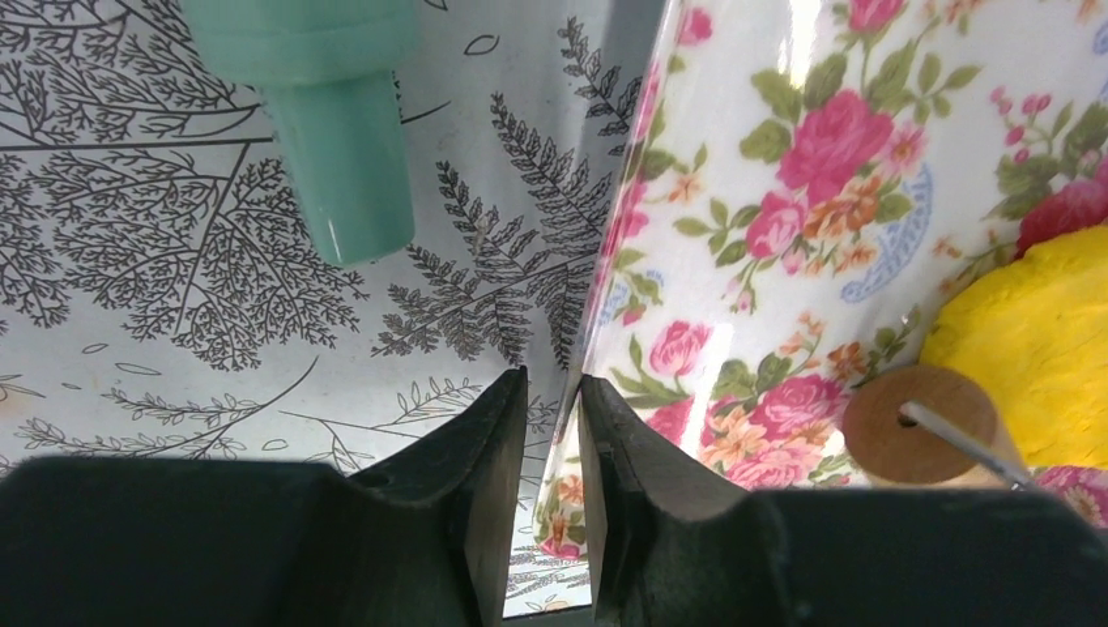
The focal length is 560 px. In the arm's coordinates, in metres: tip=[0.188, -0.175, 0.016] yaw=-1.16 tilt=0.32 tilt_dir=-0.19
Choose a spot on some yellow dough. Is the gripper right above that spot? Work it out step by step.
Yellow dough: at (1021, 329)
Going straight down, the gripper lands at: (542, 367)
Offset right in the image ≈ 0.130 m
Offset up in the image ≈ 0.012 m
Image right, in the arm's axes = (cos(yaw), sin(yaw)) = (cos(-1.16), sin(-1.16)) = (0.399, -0.917)
Image up, in the arm's axes = (-sin(yaw), cos(yaw)) = (0.917, 0.399)
Move = offset right · image right + offset up · image up = 0.130 · (0.399, -0.917) + 0.012 · (0.917, 0.399) = (0.063, -0.114) m
Goal = tip + move = (0.188, -0.175) + (0.063, -0.114) = (0.251, -0.289) m
Distance to move = √(0.063² + (-0.114)²) = 0.130 m
Lined up (within 0.02 m)? 0.130 ≥ 0.02, so no
